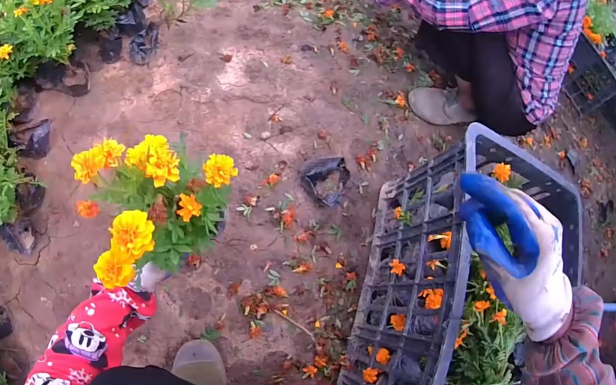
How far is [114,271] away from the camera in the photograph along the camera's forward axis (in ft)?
0.75

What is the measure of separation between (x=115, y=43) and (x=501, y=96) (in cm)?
89.3

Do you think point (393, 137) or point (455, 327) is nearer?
point (455, 327)

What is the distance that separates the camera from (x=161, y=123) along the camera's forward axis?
2.010ft

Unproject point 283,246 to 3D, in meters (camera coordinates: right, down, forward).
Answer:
(-0.043, 0.099, 0.610)

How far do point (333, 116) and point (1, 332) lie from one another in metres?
0.82

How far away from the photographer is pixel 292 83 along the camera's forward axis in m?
0.72

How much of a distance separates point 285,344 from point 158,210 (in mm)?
399

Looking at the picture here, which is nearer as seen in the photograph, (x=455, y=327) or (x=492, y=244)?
(x=492, y=244)

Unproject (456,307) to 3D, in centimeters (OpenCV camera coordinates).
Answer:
(18.2, 13.5, 35.7)

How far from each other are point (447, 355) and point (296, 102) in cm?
56.3

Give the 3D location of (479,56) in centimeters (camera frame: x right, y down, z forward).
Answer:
(39.4, -28.9, 63.2)

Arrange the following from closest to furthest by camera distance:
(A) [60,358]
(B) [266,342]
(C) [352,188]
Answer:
(A) [60,358] → (B) [266,342] → (C) [352,188]

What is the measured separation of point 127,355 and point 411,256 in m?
0.51

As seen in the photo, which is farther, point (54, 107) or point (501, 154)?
point (54, 107)

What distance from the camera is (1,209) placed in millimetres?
369

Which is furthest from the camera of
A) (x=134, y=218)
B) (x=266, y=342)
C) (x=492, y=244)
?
(x=266, y=342)

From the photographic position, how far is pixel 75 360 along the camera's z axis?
0.908ft

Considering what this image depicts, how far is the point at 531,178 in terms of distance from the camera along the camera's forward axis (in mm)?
523

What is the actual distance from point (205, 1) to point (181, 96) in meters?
0.21

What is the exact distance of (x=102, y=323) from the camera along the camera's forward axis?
0.32 m

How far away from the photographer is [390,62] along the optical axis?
2.668 ft

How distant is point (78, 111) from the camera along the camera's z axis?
589 mm
